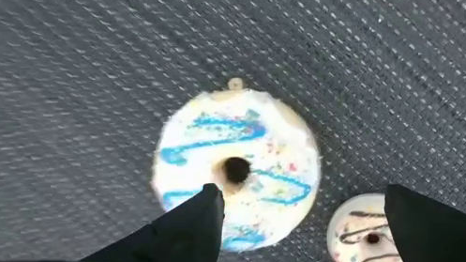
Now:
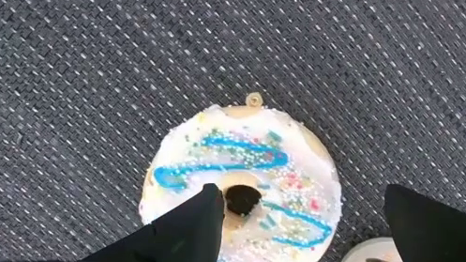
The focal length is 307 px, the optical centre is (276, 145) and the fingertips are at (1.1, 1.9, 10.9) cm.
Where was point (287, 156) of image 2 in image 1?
[264, 128]
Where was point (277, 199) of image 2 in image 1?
[261, 165]
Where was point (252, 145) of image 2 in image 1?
[234, 122]
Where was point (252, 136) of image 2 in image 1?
[234, 115]
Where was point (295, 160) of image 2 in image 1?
[271, 131]
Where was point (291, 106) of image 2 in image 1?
[271, 86]
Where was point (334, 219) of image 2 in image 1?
[312, 178]
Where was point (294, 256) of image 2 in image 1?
[281, 212]
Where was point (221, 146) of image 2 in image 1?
[209, 126]
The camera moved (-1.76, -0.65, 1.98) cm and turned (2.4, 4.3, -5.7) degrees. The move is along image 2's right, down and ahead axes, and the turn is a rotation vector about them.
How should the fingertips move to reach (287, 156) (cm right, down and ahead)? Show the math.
In image 1: (264, 128)
Lens distortion: small
Corrected for the turn = (264, 128) rotated by (-2.4, -4.3, 5.7) degrees = (242, 139)
Parallax in x = 242 - 287 = -45 px
Pixels from centre = 242 - 276 = -34 px
Depth = (focal length * move right - pixels from centre * move ahead) / parallax = (307 * (-1.76) - (-34) * 1.98) / (-45) = (-540.32 - (-67.32)) / (-45) = -473 / (-45) = 10.5 cm
Right of the camera = (x - centre x) * depth / focal length = (287 - 276) * 10.5 / 307 = 0.4 cm
Down from the camera = (y - centre y) * depth / focal length = (156 - 145) * 10.5 / 307 = 0.4 cm
Offset = (right, down, depth) - fingertips = (0.4, 0.4, 10.5) - (1.1, 1.9, 10.9) = (-0.7, -1.5, -0.4) cm
Would the fingertips close on that exact spot? maybe
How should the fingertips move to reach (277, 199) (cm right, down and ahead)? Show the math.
In image 1: (261, 165)
Lens distortion: small
Corrected for the turn = (261, 165) rotated by (-2.4, -4.3, 5.7) degrees = (235, 175)
Parallax in x = 235 - 277 = -42 px
Pixels from centre = 235 - 276 = -41 px
Depth = (focal length * move right - pixels from centre * move ahead) / parallax = (307 * (-1.76) - (-41) * 1.98) / (-42) = (-540.32 - (-81.18)) / (-42) = -459.14 / (-42) = 10.9 cm
Right of the camera = (x - centre x) * depth / focal length = (277 - 276) * 10.9 / 307 = 0.0 cm
Down from the camera = (y - centre y) * depth / focal length = (199 - 145) * 10.9 / 307 = 1.9 cm
Offset = (right, down, depth) - fingertips = (0.0, 1.9, 10.9) - (1.1, 1.9, 10.9) = (-1.1, 0.0, 0.0) cm
Would the fingertips close on that exact spot? yes
